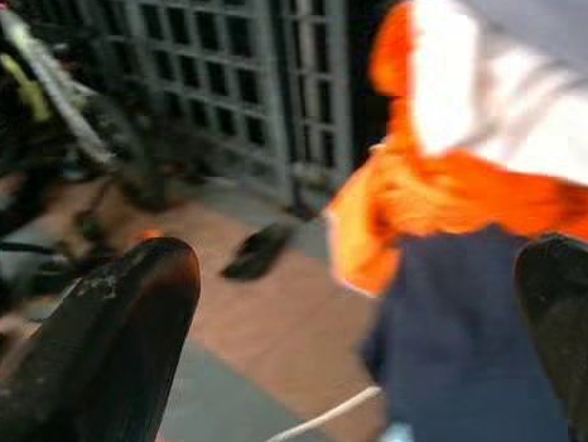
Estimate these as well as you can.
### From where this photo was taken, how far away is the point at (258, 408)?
99.8cm

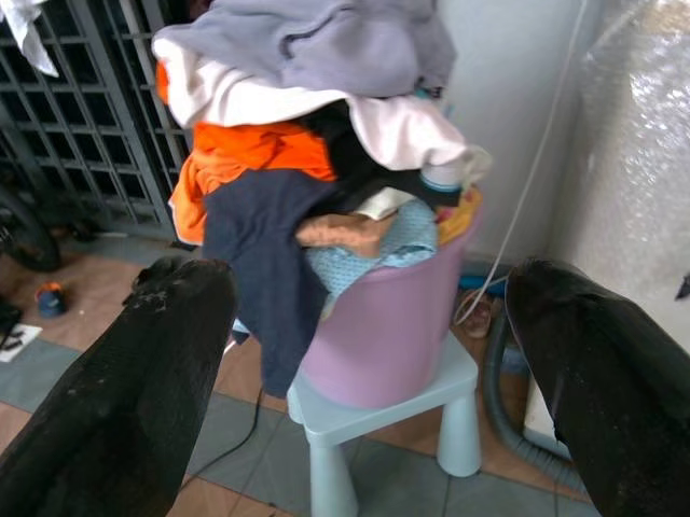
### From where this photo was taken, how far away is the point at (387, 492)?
84.7cm

